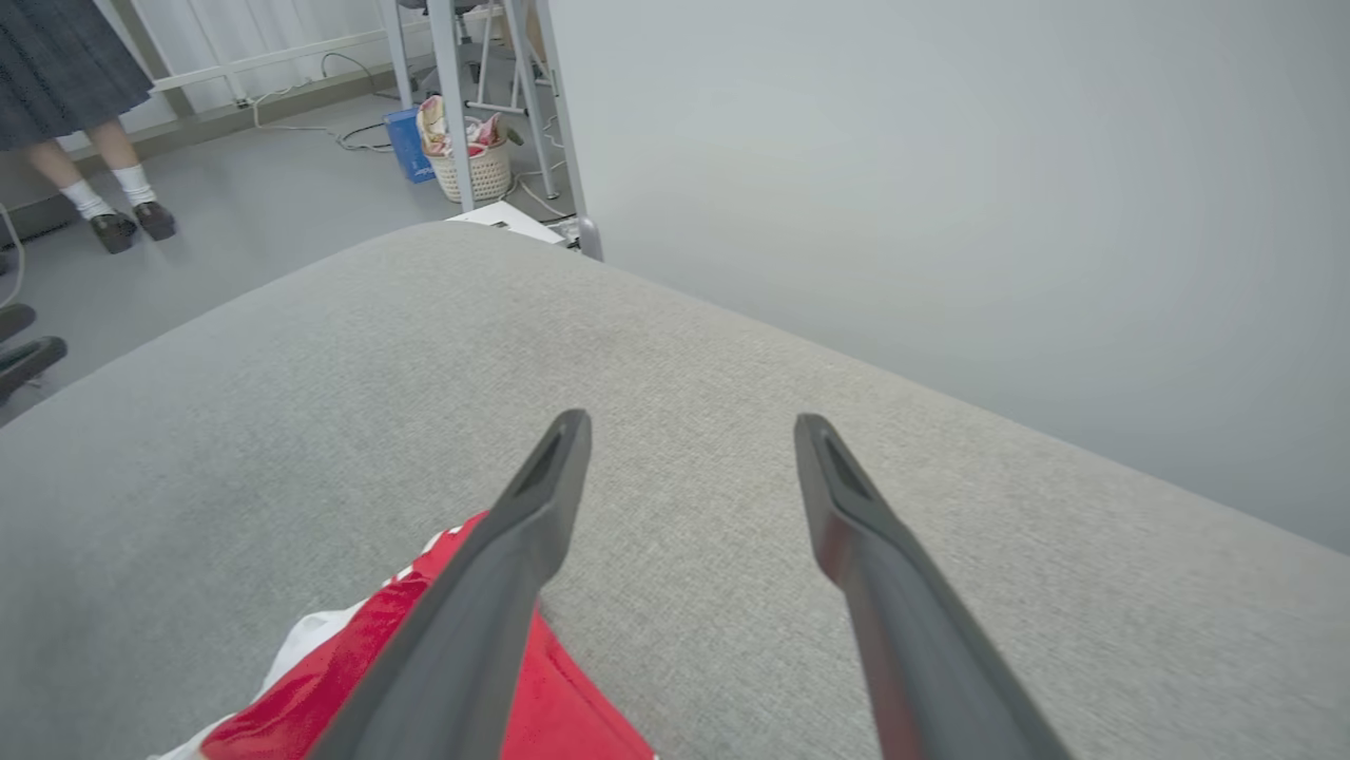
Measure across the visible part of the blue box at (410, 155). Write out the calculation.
Physical size ≈ 23.2 cm
Endpoints: (399, 112), (418, 183)
Size in the image = sqrt((418 - 399)^2 + (183 - 112)^2) = 73 px
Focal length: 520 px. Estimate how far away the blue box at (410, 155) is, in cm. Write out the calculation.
Depth = focal length * physical size / size in the image = 520 * 23.2 / 73 = 165.3 cm
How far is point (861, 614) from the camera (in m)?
0.075
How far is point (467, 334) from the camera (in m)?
0.415
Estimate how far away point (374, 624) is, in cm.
20.7
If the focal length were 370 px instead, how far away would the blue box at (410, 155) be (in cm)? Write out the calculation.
Depth = focal length * physical size / size in the image = 370 * 23.2 / 73 = 117.6 cm
